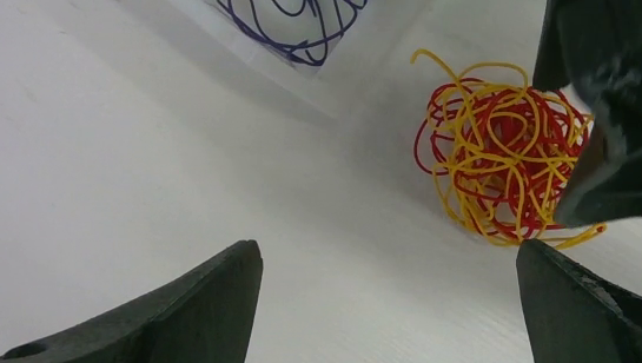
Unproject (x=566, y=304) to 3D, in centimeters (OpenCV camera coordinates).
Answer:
(5.2, 2.6, 10.1)

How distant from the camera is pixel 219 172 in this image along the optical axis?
0.341 meters

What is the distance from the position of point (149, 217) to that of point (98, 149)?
0.056m

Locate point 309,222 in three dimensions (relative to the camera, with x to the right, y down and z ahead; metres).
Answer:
(-0.007, 0.026, 0.329)

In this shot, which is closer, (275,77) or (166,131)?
(275,77)

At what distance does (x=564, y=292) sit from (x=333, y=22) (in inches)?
9.64

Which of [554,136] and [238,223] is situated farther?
[238,223]

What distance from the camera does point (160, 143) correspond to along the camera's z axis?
34.9 cm

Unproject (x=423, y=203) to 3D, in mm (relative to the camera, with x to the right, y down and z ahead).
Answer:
(64, 13, 311)

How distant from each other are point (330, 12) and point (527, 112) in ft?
0.433

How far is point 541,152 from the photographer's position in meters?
0.278

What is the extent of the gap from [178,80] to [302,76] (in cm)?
10.7

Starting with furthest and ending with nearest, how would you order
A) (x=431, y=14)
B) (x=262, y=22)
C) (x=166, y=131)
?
1. (x=166, y=131)
2. (x=262, y=22)
3. (x=431, y=14)

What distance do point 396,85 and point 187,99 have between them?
13.5 cm

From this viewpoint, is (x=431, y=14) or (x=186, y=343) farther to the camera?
(x=431, y=14)

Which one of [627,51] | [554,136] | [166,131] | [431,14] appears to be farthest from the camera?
[166,131]

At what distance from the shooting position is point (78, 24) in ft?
1.170

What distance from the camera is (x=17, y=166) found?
14.76 inches

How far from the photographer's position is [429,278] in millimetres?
313

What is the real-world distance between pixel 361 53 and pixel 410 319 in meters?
0.167

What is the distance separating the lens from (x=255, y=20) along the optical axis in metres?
0.322

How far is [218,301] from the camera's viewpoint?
0.117m

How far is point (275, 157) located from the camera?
331 millimetres
